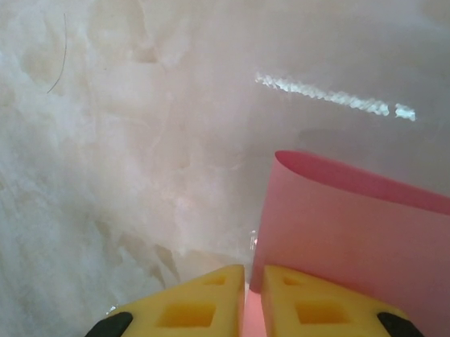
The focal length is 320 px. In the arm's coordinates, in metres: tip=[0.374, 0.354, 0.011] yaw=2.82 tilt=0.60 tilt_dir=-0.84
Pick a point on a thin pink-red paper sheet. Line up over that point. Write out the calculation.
Thin pink-red paper sheet: at (428, 252)
Spot straight below the gripper: (256, 278)
Gap right in the picture ≈ 0.043 m
Gap up in the picture ≈ 0.019 m
Picture right, in the arm's axes = (cos(yaw), sin(yaw)) = (cos(2.82), sin(2.82)) = (-0.949, 0.316)
Picture up, in the arm's axes = (-sin(yaw), cos(yaw)) = (-0.316, -0.949)
Move = gap right × picture right + gap up × picture up = 0.043 × (-0.949, 0.316) + 0.019 × (-0.316, -0.949) = (-0.047, -0.004) m
Goal = tip + move = (0.374, 0.354) + (-0.047, -0.004) = (0.327, 0.350) m
Length of the move = √((-0.047)² + (-0.004)²) = 0.047 m
Already lined up (within 0.02 m)? 0.047 ≥ 0.02, so no
